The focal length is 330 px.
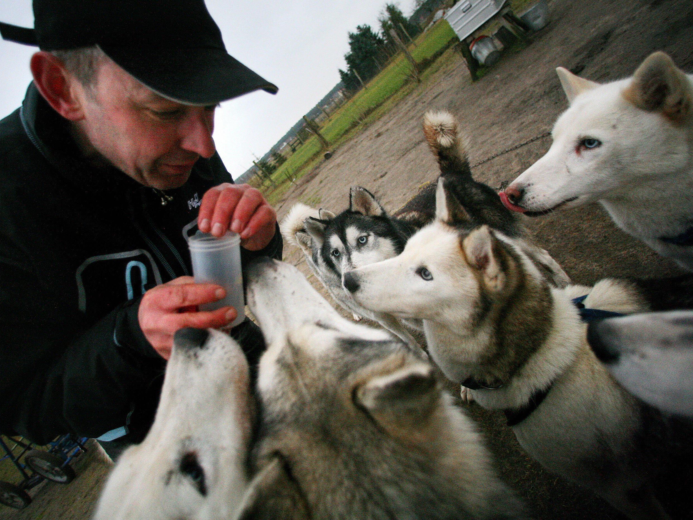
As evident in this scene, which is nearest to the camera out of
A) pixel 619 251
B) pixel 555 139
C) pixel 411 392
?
pixel 411 392

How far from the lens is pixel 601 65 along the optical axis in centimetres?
572

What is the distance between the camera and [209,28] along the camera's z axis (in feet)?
4.36

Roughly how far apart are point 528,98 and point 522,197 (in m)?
5.73

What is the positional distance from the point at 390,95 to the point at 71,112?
23.1 meters

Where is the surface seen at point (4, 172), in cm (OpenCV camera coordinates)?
(-134, -34, 123)

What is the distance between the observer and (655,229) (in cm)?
198

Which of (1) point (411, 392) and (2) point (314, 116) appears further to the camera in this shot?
(2) point (314, 116)

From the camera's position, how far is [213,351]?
1.18 m

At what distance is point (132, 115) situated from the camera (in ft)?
4.03

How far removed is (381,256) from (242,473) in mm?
2186

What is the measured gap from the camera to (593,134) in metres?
1.93

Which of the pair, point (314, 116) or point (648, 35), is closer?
point (648, 35)

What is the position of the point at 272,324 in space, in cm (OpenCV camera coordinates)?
(-31, 26, 133)

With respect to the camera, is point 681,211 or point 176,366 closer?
point 176,366

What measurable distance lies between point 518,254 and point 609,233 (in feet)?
5.82

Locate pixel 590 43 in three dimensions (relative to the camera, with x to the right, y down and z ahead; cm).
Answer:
(496, -443, 689)

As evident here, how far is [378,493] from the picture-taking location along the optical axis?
0.95 meters

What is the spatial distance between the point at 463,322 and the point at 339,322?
736 mm

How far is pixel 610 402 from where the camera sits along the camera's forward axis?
146 centimetres

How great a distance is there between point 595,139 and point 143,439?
2976 mm

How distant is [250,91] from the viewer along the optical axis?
1290 millimetres

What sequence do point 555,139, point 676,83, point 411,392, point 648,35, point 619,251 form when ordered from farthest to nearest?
point 648,35
point 619,251
point 555,139
point 676,83
point 411,392
